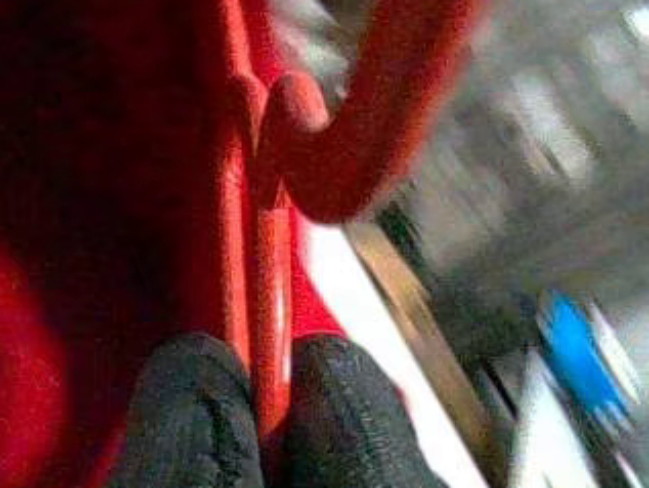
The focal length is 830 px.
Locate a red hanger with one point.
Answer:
[256,222]

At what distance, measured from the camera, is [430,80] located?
0.059 metres

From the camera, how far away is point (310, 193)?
0.218ft

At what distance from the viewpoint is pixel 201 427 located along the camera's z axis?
0.228 feet

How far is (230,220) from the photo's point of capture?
10.2 cm
